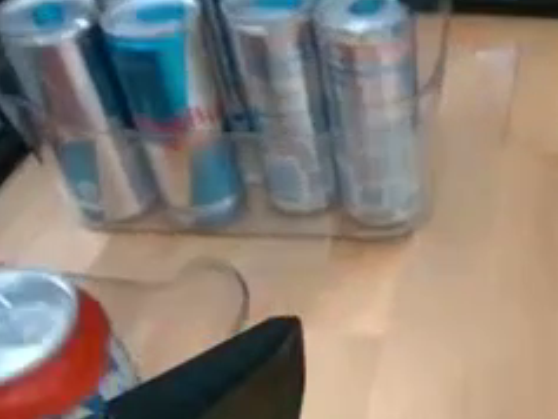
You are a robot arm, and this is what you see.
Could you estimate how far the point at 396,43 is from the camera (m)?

0.387 m

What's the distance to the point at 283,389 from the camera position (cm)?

10.0 cm

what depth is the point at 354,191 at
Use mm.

451 mm

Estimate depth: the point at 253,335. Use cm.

10.0 cm

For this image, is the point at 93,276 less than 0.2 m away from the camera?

no

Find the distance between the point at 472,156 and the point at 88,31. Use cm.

24.9 cm

